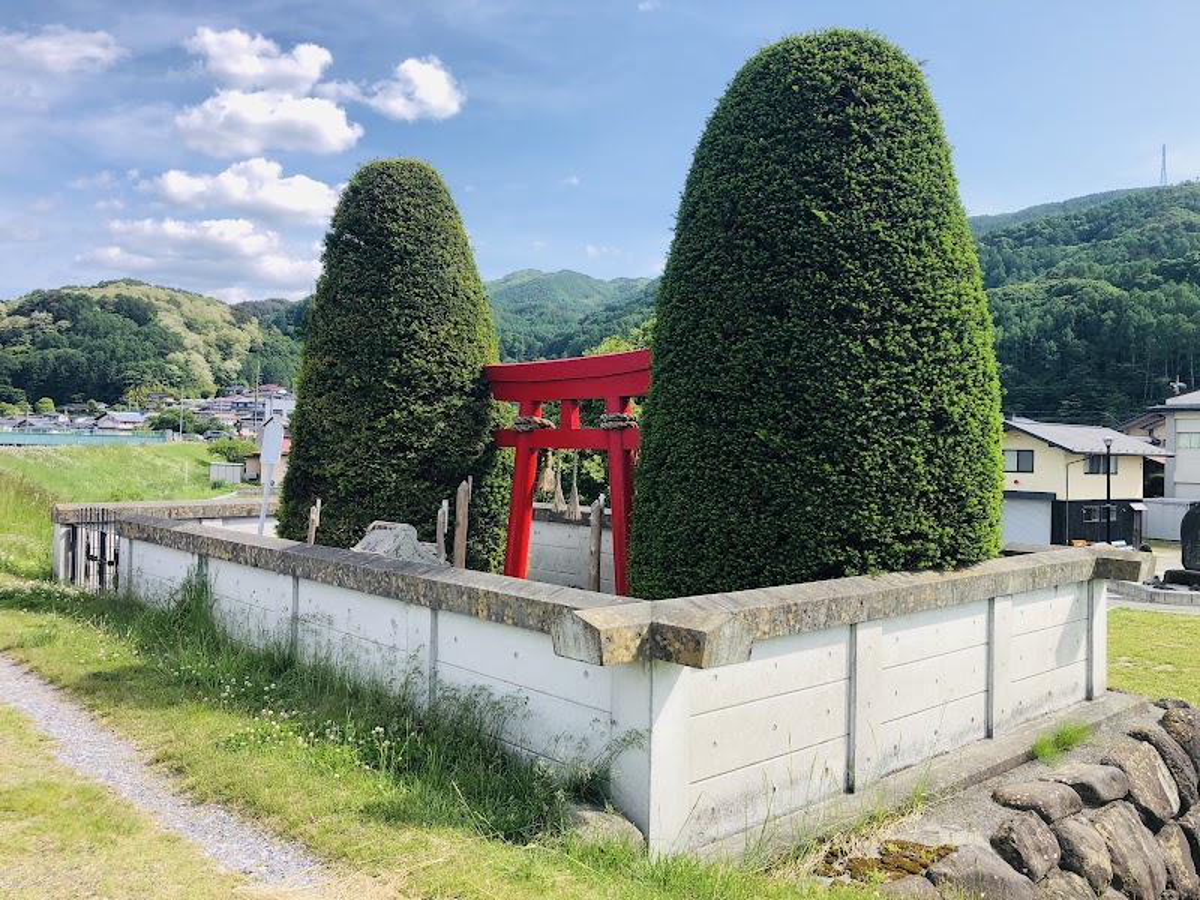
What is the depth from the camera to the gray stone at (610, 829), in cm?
406.2
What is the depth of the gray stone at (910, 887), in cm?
414.5
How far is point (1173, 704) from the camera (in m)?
7.506
